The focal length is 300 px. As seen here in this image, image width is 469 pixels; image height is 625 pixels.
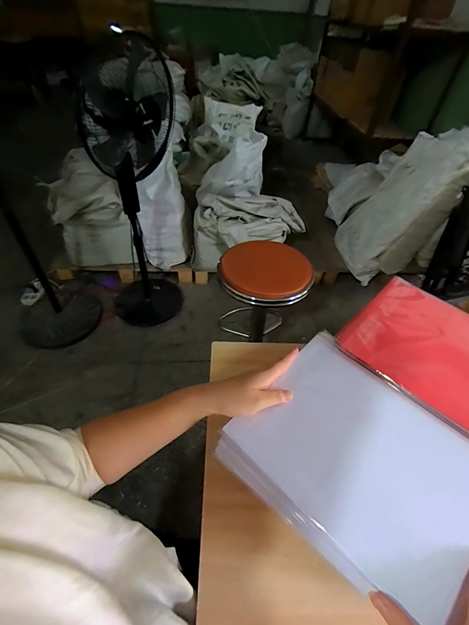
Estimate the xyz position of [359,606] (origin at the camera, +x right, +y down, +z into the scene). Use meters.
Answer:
(0.156, 0.367, 0.370)

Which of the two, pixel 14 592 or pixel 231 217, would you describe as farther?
pixel 231 217

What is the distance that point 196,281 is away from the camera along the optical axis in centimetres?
192.6

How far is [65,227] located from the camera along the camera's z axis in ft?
5.36

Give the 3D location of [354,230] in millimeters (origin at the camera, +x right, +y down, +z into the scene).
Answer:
(784, -537, 1947)

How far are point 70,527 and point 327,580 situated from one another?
0.33 m

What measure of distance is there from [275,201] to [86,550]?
75.19 inches

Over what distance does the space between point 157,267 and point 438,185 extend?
164.1 centimetres

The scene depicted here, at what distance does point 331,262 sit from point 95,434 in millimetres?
1841

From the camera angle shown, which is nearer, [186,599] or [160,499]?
[186,599]

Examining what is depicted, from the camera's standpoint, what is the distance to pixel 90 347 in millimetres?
1558

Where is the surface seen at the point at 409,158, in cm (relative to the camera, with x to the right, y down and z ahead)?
(104.0, -91.6, 176.4)

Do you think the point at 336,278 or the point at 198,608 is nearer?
the point at 198,608

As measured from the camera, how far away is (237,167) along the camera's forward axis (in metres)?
1.59

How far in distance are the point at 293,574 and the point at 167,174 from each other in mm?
1690

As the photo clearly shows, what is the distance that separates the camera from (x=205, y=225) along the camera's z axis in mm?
1624

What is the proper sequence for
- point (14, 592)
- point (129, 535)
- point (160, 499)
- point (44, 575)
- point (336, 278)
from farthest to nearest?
point (336, 278) → point (160, 499) → point (129, 535) → point (44, 575) → point (14, 592)

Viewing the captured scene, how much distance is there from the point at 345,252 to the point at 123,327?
1.49 m

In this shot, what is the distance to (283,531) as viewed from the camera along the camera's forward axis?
415mm

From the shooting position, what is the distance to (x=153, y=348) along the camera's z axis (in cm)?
162.8

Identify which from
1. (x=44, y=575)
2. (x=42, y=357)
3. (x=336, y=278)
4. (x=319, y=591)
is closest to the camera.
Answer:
(x=44, y=575)

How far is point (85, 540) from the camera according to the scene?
11.23 inches

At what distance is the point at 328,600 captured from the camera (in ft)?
1.23
